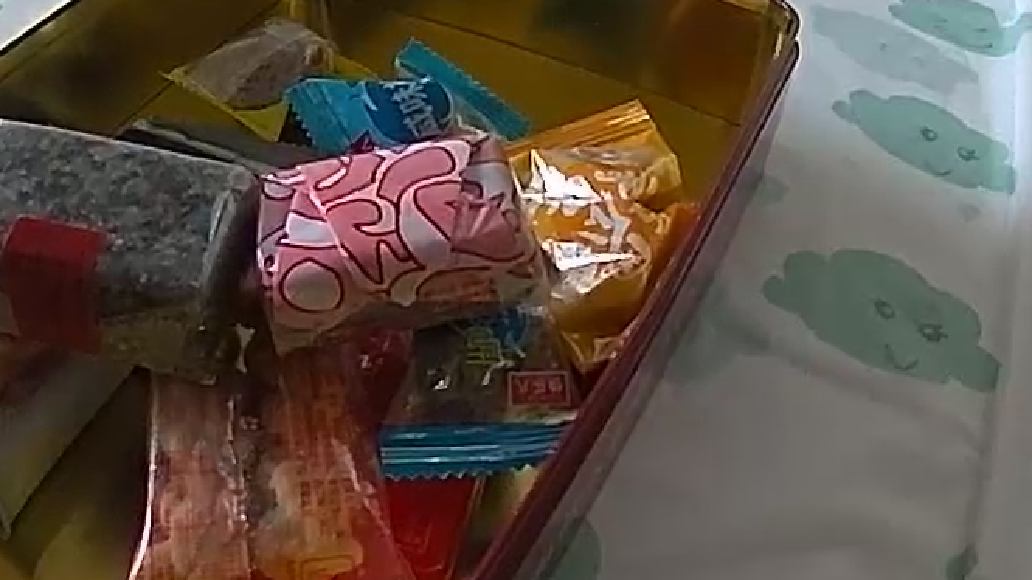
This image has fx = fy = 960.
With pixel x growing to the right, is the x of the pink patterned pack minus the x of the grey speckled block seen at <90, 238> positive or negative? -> positive
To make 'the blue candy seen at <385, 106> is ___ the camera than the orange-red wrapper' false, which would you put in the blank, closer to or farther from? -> closer to
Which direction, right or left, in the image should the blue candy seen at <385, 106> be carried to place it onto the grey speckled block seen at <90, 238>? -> left
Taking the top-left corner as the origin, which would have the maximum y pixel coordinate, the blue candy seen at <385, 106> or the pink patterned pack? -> the pink patterned pack
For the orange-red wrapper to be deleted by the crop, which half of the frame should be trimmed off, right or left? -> left
